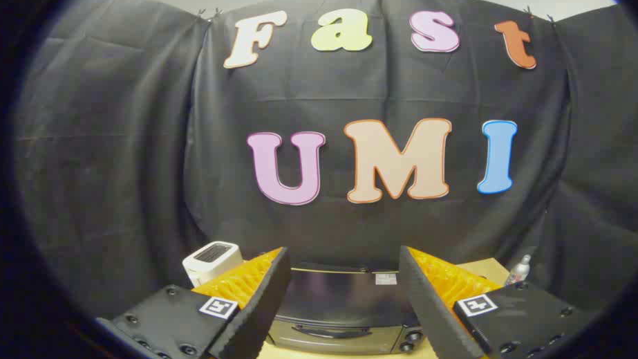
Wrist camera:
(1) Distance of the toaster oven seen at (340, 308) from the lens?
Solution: About 15.1 in.
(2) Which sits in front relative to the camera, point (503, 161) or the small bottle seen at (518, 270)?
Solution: The small bottle seen at (518, 270).
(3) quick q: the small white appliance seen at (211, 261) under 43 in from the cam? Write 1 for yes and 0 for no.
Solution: 1
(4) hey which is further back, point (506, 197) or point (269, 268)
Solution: Point (506, 197).
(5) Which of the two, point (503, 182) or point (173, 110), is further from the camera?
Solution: Point (173, 110).
